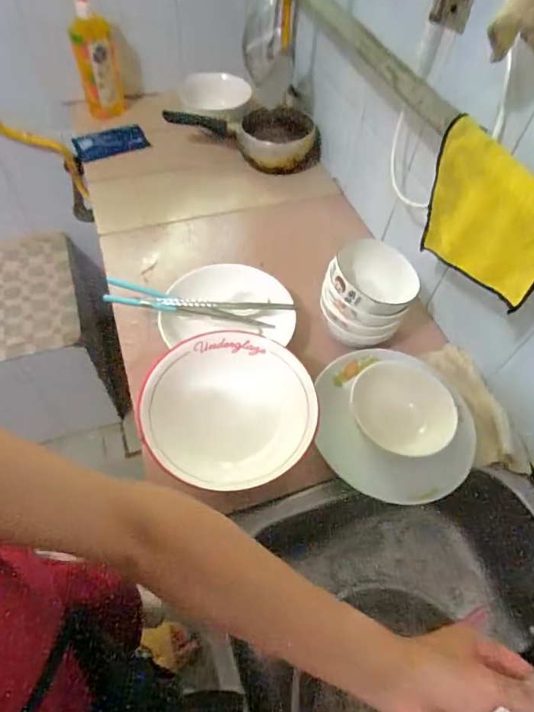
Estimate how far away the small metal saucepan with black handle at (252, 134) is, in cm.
87.6
